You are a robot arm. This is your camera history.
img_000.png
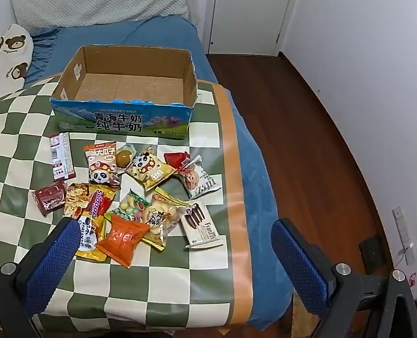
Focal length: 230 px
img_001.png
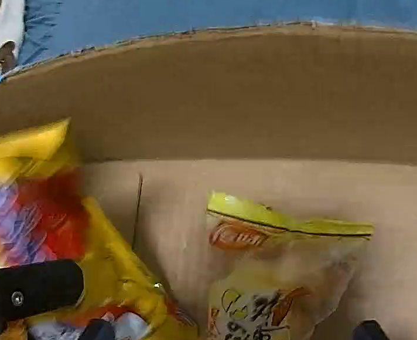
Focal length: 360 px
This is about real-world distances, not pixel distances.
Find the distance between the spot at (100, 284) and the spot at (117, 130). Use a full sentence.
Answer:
The segment joining the spot at (100, 284) and the spot at (117, 130) has a length of 83 millimeters.
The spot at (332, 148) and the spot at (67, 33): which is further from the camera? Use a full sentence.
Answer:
Seen from the camera, of the spot at (332, 148) and the spot at (67, 33) the further one is the spot at (67, 33).
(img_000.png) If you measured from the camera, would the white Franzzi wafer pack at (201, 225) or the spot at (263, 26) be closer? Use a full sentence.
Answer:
Between the white Franzzi wafer pack at (201, 225) and the spot at (263, 26), the one that comes first in depth is the white Franzzi wafer pack at (201, 225).
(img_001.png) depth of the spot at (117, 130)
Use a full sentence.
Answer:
The spot at (117, 130) has a depth from the camera of 191 millimeters.
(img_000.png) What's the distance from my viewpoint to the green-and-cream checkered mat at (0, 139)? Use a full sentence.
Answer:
The camera is separated from the green-and-cream checkered mat at (0, 139) by 436 millimeters.
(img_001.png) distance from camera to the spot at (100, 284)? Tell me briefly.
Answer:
The depth at the spot at (100, 284) is 147 millimeters.
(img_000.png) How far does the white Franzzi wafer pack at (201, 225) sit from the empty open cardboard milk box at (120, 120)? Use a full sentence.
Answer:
From the empty open cardboard milk box at (120, 120) to the white Franzzi wafer pack at (201, 225) it is 292 millimeters.
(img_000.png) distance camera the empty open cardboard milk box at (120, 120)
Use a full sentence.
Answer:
Looking through the camera, the empty open cardboard milk box at (120, 120) is about 487 millimeters away.
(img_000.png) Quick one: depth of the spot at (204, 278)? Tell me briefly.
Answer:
The spot at (204, 278) is at a depth of 420 millimeters.
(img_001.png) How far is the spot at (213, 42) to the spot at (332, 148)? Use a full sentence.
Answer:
Between the spot at (213, 42) and the spot at (332, 148), the distance is 94 millimeters.
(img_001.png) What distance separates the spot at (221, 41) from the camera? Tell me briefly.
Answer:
The depth of the spot at (221, 41) is 120 millimeters.
